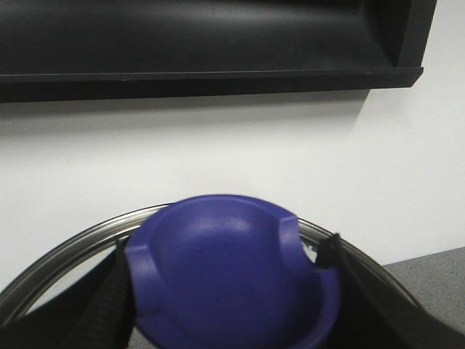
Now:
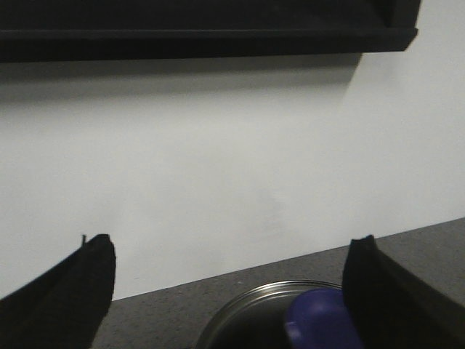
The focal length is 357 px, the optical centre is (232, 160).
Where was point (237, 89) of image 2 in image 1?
[251, 121]
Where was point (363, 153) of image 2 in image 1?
[371, 181]
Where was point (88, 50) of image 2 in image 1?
[118, 89]
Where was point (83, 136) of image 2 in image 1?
[107, 163]
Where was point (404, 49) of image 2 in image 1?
[410, 86]
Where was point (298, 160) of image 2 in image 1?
[308, 187]
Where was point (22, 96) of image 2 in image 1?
[53, 127]
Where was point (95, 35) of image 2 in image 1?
[126, 77]
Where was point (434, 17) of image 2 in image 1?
[438, 54]
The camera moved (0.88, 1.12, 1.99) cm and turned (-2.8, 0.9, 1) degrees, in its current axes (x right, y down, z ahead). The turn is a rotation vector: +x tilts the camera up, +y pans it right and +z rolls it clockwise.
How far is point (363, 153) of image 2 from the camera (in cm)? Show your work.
Same point in image 1: (371, 181)
Lens distortion: small
Corrected for the turn = (371, 181) rotated by (2.8, -0.9, -1) degrees = (365, 161)
Shift in y = 161 − 153 = 8 px, too small to triangulate
Depth ≈ 49.3 cm
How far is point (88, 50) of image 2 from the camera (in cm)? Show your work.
Same point in image 1: (118, 89)
Lens distortion: small
Corrected for the turn = (118, 89) rotated by (2.8, -0.9, -1) degrees = (109, 72)
Shift in y = 72 − 50 = 22 px
Pixels from centre = 72 − 160 = -88 px
Depth = (focal length × move down − pixels from centre × move ahead) / shift = (357 × 1.12 − (-88) × 1.99) / 22 = (399.84 − (-175.12)) / 22 = 574.96 / 22 = 26.1 cm
